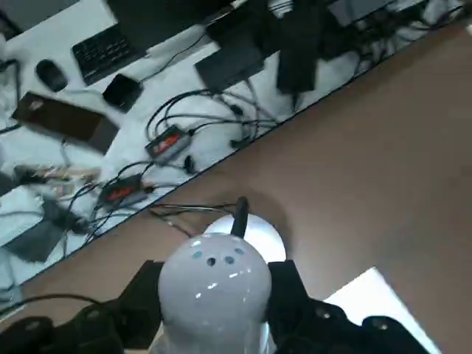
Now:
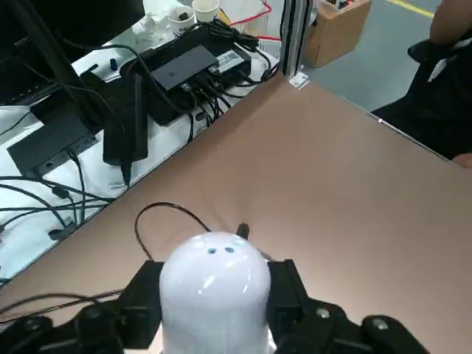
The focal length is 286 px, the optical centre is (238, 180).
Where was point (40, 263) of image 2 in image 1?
[223, 164]
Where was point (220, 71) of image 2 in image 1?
[399, 9]
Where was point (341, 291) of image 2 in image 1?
out of view
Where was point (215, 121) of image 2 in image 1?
[380, 64]
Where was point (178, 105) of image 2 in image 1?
[347, 41]
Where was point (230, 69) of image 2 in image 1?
[408, 8]
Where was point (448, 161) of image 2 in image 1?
out of view
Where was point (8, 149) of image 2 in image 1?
[195, 65]
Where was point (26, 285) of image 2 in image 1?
[214, 178]
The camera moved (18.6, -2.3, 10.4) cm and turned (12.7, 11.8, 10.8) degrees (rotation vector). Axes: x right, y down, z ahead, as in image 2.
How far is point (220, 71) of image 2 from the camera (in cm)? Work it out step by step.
Match in image 1: (399, 9)
Lens distortion: small
With the camera's turn undone = (399, 9) rotated by (-12.7, -11.8, -10.8) degrees = (294, 78)
Parallax in x = 294 - 220 = 74 px
Pixels from centre = 294 - 238 = 56 px
Depth = (focal length · move right - pixels from centre · move ahead) / parallax = (286 · 18.6 - 56 · 10.4) / 74 = (5319.6 - 582.4) / 74 = 4737.2 / 74 = 64.0 cm
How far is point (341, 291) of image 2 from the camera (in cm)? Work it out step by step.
Match in image 1: out of view, so can't triangulate
Depth by eye ≈ 44.4 cm
